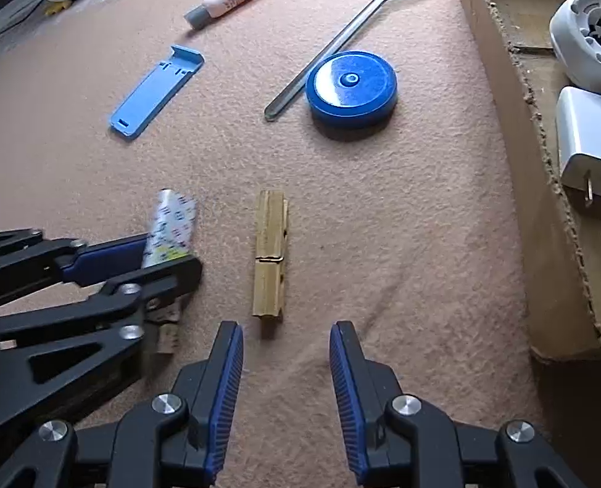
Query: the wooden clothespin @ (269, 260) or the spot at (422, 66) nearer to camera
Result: The wooden clothespin @ (269, 260)
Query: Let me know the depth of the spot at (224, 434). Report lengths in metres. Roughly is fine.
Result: About 0.08 m
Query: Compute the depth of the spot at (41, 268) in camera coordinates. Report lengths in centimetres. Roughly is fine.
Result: About 14 cm
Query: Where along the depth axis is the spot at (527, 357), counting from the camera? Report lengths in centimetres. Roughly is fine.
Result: About 13 cm
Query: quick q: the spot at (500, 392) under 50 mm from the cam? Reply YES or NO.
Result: NO
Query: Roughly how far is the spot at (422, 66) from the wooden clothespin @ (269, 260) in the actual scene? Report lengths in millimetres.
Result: About 141 mm
